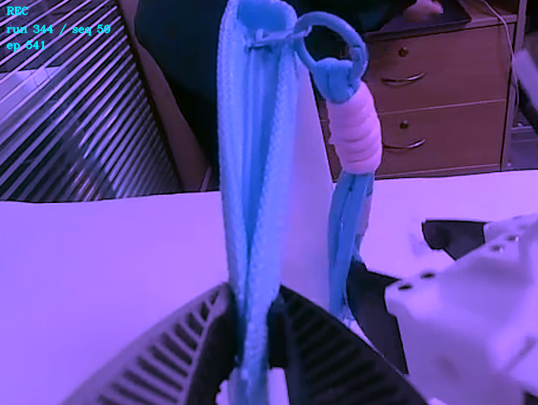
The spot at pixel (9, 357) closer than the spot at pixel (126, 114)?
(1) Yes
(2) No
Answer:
1
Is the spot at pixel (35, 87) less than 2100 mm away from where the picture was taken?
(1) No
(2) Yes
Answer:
2
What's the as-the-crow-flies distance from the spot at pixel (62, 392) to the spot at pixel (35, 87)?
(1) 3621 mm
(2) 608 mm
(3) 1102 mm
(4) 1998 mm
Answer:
2
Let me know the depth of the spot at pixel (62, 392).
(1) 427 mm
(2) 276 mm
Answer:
1
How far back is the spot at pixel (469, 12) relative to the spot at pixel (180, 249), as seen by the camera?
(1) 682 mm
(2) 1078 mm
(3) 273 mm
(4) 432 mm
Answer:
1
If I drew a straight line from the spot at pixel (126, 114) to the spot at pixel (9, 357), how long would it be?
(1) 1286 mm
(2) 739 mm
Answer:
2
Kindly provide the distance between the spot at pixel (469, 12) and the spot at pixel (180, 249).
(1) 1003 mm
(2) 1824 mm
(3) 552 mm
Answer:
1
